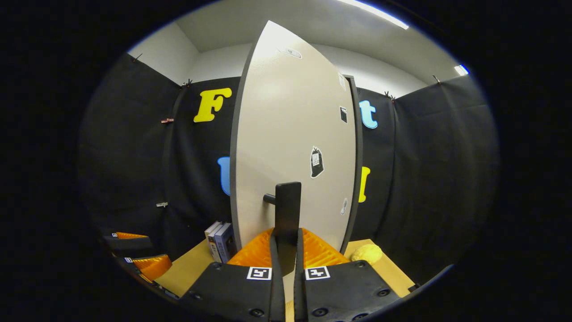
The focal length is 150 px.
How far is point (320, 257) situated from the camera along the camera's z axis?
82 millimetres

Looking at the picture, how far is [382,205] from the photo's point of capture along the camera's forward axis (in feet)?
3.00

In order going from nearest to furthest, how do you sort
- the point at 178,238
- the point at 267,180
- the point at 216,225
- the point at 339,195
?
the point at 267,180 < the point at 339,195 < the point at 216,225 < the point at 178,238

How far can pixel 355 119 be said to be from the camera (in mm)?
363

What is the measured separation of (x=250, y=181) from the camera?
0.466ft

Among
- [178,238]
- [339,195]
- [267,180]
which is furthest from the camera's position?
[178,238]

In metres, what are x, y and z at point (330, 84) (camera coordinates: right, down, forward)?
(0.097, -0.204, 0.266)

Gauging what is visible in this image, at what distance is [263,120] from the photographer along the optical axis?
0.15m

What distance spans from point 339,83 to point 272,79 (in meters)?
0.25

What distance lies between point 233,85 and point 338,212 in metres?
1.08

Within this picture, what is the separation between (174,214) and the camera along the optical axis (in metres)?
0.78

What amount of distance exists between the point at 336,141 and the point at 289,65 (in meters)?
0.19

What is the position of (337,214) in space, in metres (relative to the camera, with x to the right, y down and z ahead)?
(0.116, 0.132, 0.302)

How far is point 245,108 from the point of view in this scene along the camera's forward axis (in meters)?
0.13

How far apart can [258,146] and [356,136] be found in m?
0.32

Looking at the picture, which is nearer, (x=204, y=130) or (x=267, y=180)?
(x=267, y=180)

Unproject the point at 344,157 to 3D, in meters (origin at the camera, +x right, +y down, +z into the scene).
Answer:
(0.132, -0.019, 0.310)

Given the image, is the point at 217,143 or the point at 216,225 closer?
the point at 216,225

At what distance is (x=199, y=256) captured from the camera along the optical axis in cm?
50.6

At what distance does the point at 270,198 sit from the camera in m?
0.15

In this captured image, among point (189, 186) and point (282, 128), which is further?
point (189, 186)

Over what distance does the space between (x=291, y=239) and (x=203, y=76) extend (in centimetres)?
140.2

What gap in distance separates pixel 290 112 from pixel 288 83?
5.4 cm
